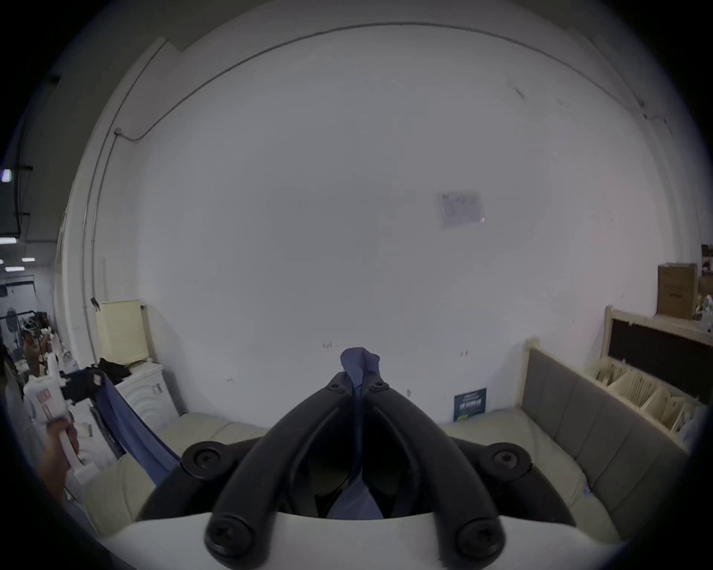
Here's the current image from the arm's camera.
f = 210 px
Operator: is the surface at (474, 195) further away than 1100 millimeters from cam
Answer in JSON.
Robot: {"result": false}
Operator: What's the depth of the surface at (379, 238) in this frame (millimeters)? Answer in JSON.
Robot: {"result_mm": 850}
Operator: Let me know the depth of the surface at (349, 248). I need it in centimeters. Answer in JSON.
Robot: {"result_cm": 87}
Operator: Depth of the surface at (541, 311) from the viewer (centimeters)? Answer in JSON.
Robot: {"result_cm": 76}
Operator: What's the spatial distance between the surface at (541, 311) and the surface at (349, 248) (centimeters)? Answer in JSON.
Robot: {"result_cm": 98}
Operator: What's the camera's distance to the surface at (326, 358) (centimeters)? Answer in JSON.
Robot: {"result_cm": 91}
